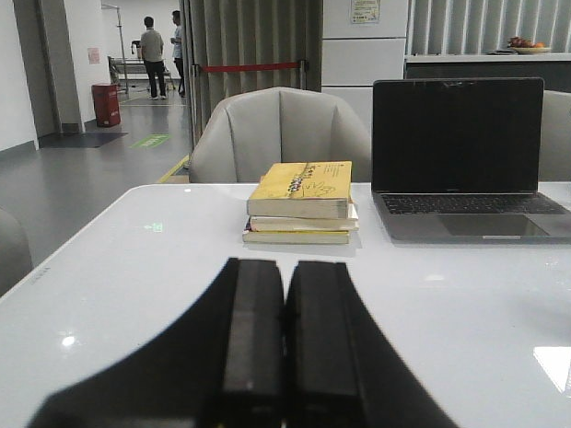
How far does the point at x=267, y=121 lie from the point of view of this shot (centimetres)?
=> 118.9
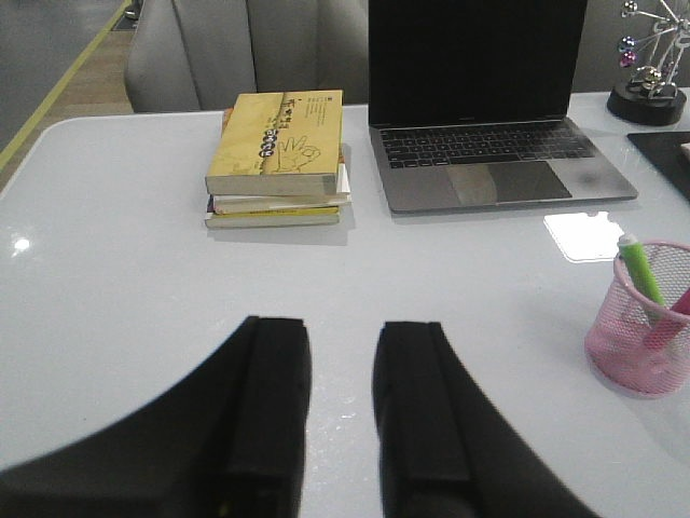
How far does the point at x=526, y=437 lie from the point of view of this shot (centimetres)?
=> 40.9
